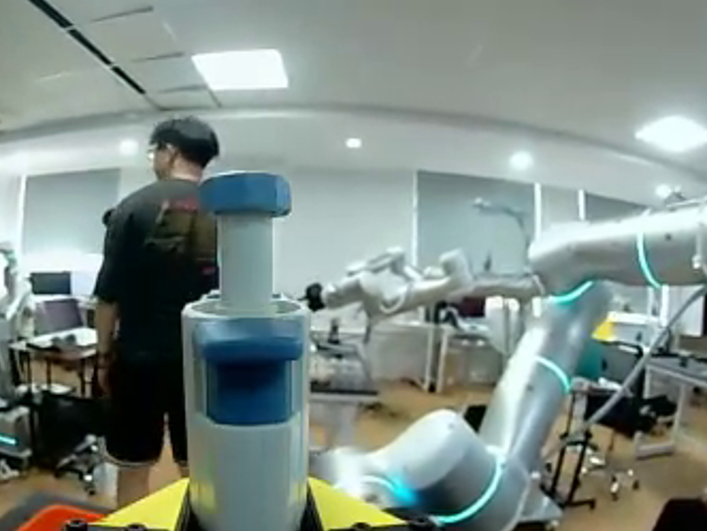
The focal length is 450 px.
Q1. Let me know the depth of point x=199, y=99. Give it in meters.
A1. approximately 3.449 meters

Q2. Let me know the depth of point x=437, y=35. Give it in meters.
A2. approximately 2.481 meters

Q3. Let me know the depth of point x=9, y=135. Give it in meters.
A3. approximately 3.400 meters

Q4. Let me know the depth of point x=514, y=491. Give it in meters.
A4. approximately 0.475 meters

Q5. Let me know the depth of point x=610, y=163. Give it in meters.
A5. approximately 4.140 meters

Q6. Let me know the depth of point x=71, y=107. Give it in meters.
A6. approximately 3.208 meters

